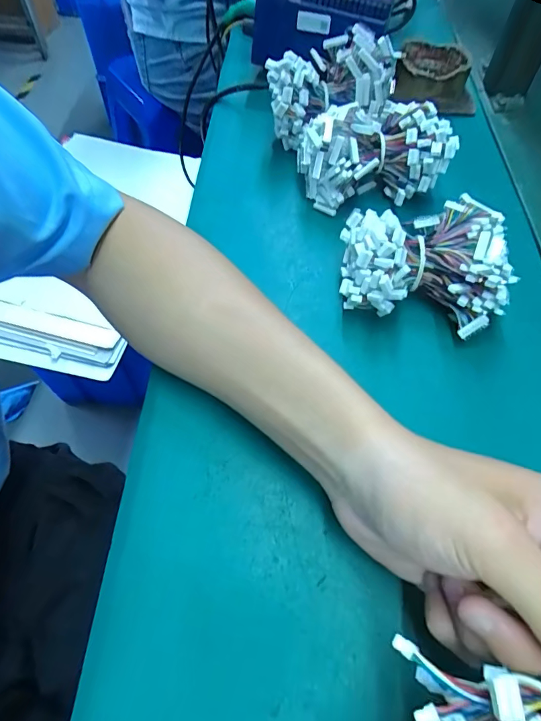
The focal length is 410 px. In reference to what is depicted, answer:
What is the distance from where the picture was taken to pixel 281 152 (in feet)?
1.447

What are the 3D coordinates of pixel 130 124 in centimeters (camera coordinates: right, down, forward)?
(-40.0, -67.5, 118.4)

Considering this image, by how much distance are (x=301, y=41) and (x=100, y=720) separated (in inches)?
25.09

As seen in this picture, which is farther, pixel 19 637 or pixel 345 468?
pixel 19 637

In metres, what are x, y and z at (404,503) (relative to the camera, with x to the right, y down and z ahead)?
(0.053, 0.057, 0.165)

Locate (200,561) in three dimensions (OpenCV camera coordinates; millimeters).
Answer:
(-39, 111, 228)

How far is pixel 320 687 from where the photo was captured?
0.200 meters

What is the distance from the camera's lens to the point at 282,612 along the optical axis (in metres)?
0.217

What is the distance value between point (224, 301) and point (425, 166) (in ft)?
0.740

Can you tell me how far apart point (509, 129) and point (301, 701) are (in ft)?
1.866

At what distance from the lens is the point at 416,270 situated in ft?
0.984

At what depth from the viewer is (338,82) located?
1.246ft

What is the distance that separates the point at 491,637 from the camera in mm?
146

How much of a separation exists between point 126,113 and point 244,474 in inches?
49.74

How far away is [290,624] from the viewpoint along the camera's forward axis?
0.214 m

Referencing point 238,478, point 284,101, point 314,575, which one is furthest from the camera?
point 284,101

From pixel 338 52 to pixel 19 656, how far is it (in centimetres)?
55.2

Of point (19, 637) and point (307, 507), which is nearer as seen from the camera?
point (307, 507)

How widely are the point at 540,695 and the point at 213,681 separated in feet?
0.468

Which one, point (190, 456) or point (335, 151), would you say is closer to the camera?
point (190, 456)

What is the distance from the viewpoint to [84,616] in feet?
0.988

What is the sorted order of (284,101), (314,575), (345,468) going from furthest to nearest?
1. (284,101)
2. (314,575)
3. (345,468)

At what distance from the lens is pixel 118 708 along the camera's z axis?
7.75 inches
